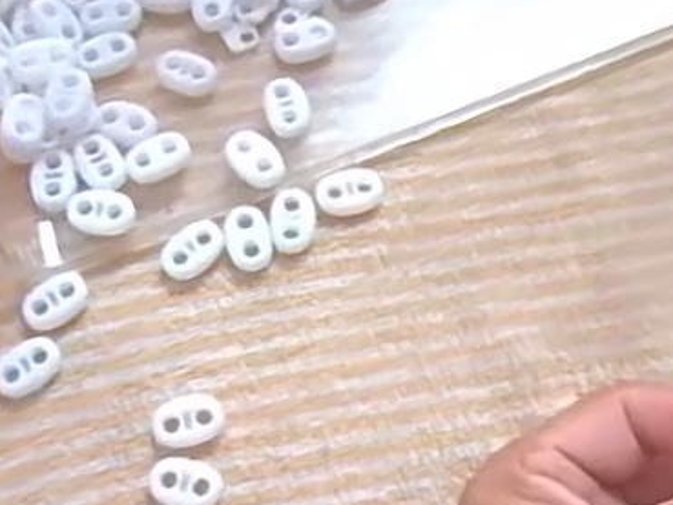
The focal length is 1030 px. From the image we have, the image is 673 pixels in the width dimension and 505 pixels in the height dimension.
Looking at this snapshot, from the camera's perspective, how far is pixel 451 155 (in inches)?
14.12

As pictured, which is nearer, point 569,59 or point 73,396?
point 73,396

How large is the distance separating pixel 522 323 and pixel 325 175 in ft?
0.269

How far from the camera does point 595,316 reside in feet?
1.119

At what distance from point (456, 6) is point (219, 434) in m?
0.178

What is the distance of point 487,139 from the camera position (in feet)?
1.182

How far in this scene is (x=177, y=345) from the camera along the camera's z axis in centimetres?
33.7

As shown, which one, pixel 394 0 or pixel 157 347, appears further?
pixel 394 0

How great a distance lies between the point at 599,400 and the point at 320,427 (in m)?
0.094

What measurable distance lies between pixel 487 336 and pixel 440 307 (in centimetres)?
1.8

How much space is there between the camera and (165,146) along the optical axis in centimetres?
34.9

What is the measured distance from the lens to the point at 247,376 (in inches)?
13.13

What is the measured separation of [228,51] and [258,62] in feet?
0.037

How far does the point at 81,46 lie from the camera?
362 millimetres

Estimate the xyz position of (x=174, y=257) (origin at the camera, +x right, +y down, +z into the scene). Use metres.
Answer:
(-0.054, 0.002, 0.342)

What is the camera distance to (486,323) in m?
0.340

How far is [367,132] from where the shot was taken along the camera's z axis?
36.0 cm

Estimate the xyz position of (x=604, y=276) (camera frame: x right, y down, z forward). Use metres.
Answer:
(0.088, 0.008, 0.345)

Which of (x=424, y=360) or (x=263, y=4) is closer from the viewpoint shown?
(x=424, y=360)

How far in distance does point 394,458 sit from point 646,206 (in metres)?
0.120

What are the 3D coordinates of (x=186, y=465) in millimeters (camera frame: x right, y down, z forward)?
(-46, 66, 320)
